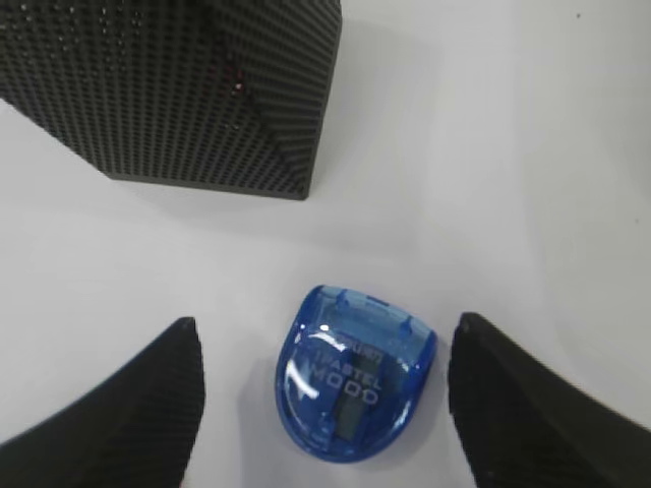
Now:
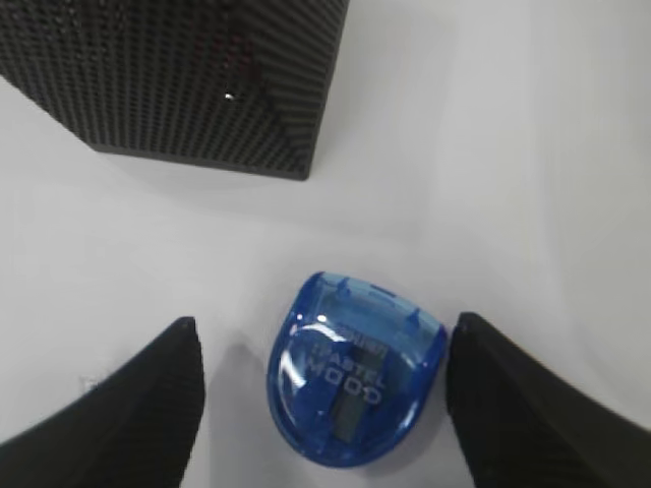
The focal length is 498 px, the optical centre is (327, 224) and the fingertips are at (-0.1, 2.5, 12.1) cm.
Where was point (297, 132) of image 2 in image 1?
[295, 156]
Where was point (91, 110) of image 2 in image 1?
[96, 136]
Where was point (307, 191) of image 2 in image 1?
[307, 211]
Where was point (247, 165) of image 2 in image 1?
[250, 187]
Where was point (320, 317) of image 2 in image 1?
[322, 327]
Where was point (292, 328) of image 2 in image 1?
[296, 337]
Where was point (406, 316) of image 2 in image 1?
[399, 324]
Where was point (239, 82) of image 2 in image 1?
[234, 107]
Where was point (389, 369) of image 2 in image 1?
[385, 372]
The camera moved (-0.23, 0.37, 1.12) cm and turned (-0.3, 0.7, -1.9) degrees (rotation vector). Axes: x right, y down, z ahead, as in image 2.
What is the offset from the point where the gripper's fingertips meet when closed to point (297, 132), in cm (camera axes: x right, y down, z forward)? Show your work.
In image 1: (295, 156)
Lens distortion: small
Without the rotation = (295, 156) rotated by (0.3, -0.7, 1.9) degrees = (291, 152)
Parallax in y = 152 - 132 = 20 px
Pixels from centre = 152 - 224 = -72 px
Depth = (focal length * move down - pixels from centre * move ahead) / parallax = (498 * 0.37 - (-72) * 1.12) / 20 = (184.26 - (-80.64)) / 20 = 264.9 / 20 = 13.2 cm
Right of the camera = (x - centre x) * depth / focal length = (297 - 327) * 13.2 / 498 = -0.8 cm
Down from the camera = (y - centre y) * depth / focal length = (132 - 224) * 13.2 / 498 = -2.4 cm
From the fingertips = (right, down, depth) - fingertips = (-0.8, -2.4, 13.2) - (-0.1, 2.5, 12.1) = (-0.7, -4.9, 1.1) cm
Is that point where the fingertips would close? no
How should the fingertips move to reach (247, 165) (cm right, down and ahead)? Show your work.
In image 1: (250, 187)
Lens distortion: small
Without the rotation = (250, 187) rotated by (0.3, -0.7, 1.9) degrees = (245, 182)
Parallax in y = 182 - 165 = 17 px
Pixels from centre = 182 - 224 = -42 px
Depth = (focal length * move down - pixels from centre * move ahead) / parallax = (498 * 0.37 - (-42) * 1.12) / 17 = (184.26 - (-47.04)) / 17 = 231.3 / 17 = 13.6 cm
Right of the camera = (x - centre x) * depth / focal length = (247 - 327) * 13.6 / 498 = -2.2 cm
Down from the camera = (y - centre y) * depth / focal length = (165 - 224) * 13.6 / 498 = -1.6 cm
From the fingertips = (right, down, depth) - fingertips = (-2.2, -1.6, 13.6) - (-0.1, 2.5, 12.1) = (-2.1, -4.1, 1.5) cm
Is that point where the fingertips would close? no
